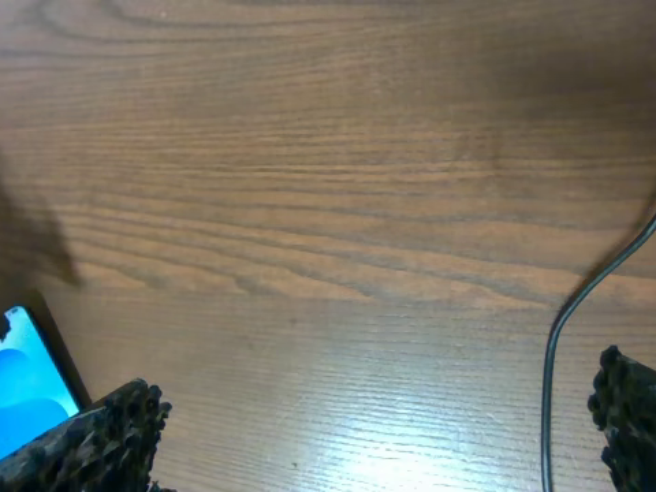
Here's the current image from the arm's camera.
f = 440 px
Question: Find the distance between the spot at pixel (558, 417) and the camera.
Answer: It's 24.2 centimeters away.

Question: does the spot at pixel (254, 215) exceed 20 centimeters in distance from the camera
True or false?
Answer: True

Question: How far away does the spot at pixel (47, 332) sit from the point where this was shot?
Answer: Its depth is about 39.0 centimeters.

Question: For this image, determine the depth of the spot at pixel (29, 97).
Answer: I'd estimate 42.3 centimeters.

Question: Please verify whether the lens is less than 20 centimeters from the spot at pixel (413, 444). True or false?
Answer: False

